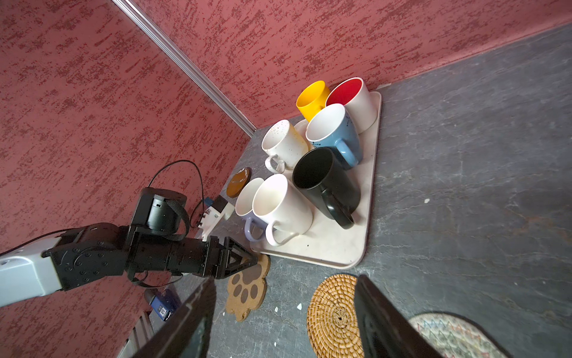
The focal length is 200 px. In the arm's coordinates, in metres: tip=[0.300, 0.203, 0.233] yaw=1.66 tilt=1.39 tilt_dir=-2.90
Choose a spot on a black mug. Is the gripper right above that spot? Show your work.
Black mug: at (326, 189)
Where the gripper would land: below the picture
Offset right in the picture ~ -0.017 m
Offset up in the picture ~ 0.174 m
Picture right, in the arm's axes = (cos(yaw), sin(yaw)) = (cos(1.66), sin(1.66)) = (-0.089, 0.996)
Picture up, in the arm's axes = (-sin(yaw), cos(yaw)) = (-0.996, -0.089)
Move = offset right * picture right + offset up * picture up = -0.017 * (-0.089, 0.996) + 0.174 * (-0.996, -0.089) = (-0.172, -0.032) m
New position = tip + move = (0.300, 0.203) + (-0.172, -0.032) = (0.128, 0.171) m
Length of the move = sqrt((-0.172)**2 + (-0.032)**2) = 0.175 m
Lined up (within 0.02 m)? 0.175 >= 0.02, so no
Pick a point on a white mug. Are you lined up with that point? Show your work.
White mug: at (281, 205)
Where the gripper would land: below the picture
Offset right in the picture ~ -0.091 m
Offset up in the picture ~ 0.176 m
Picture right, in the arm's axes = (cos(yaw), sin(yaw)) = (cos(1.66), sin(1.66)) = (-0.089, 0.996)
Picture up, in the arm's axes = (-sin(yaw), cos(yaw)) = (-0.996, -0.089)
Move = offset right * picture right + offset up * picture up = -0.091 * (-0.089, 0.996) + 0.176 * (-0.996, -0.089) = (-0.167, -0.106) m
New position = tip + move = (0.300, 0.203) + (-0.167, -0.106) = (0.133, 0.097) m
Length of the move = sqrt((-0.167)**2 + (-0.106)**2) = 0.198 m
Lined up (within 0.02 m)? 0.198 >= 0.02, so no
